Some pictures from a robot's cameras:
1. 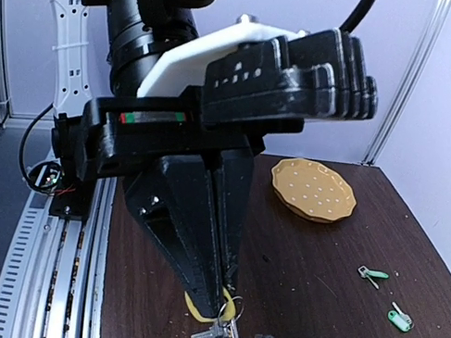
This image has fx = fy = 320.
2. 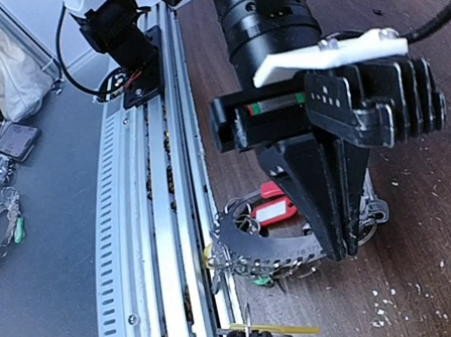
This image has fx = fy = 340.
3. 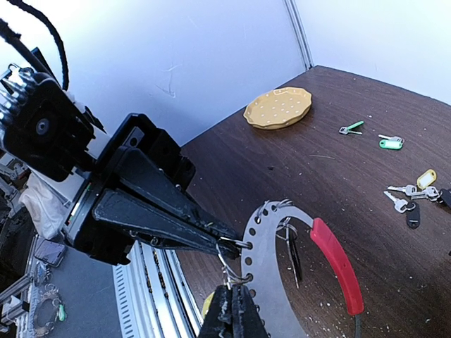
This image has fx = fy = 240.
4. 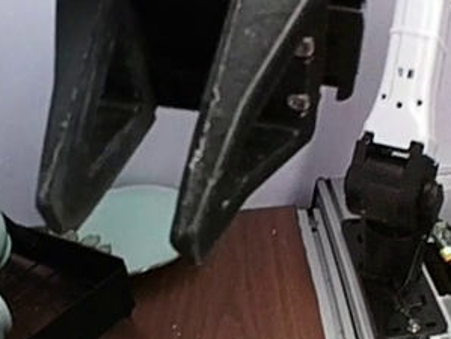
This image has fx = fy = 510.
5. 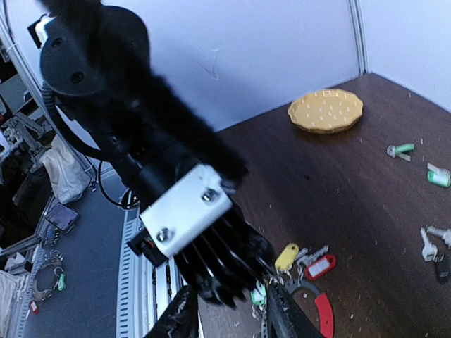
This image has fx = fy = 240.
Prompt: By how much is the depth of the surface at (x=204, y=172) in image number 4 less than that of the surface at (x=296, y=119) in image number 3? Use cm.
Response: 46.9

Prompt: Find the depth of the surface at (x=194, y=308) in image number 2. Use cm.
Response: 28.2

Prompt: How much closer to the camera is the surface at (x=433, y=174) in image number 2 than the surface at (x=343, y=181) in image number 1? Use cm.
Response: 45.6

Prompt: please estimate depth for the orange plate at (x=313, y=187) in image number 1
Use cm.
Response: 67.2

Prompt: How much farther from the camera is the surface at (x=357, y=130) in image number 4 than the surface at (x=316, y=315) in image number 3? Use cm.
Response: 40.5

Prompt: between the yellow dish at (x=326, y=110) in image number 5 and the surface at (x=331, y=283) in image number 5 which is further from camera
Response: yellow dish at (x=326, y=110) in image number 5

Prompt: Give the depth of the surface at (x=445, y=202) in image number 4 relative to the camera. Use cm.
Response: 62.2

